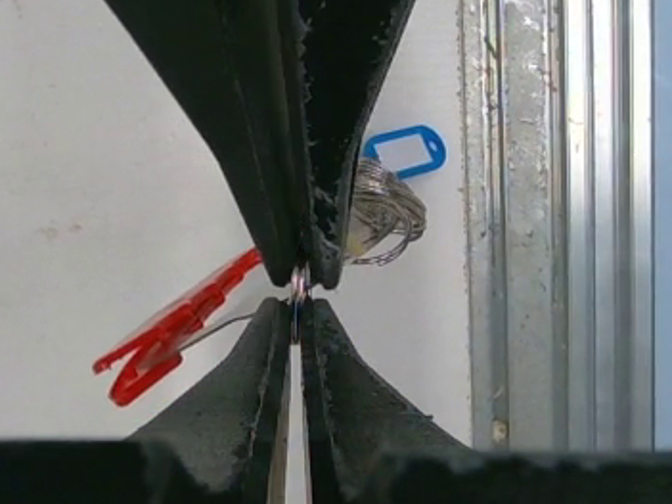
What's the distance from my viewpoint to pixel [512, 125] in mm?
About 356 mm.
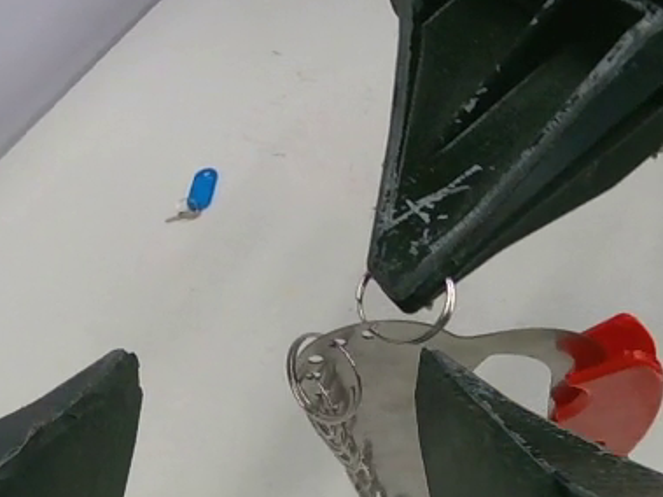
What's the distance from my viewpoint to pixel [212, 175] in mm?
About 598 mm.
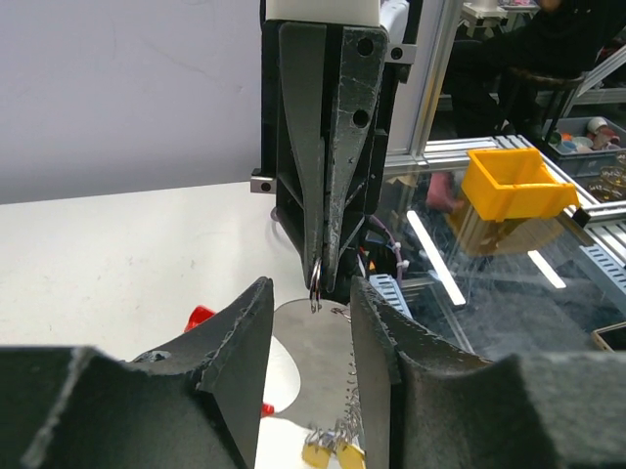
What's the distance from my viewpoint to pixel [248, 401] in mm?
About 95 mm.
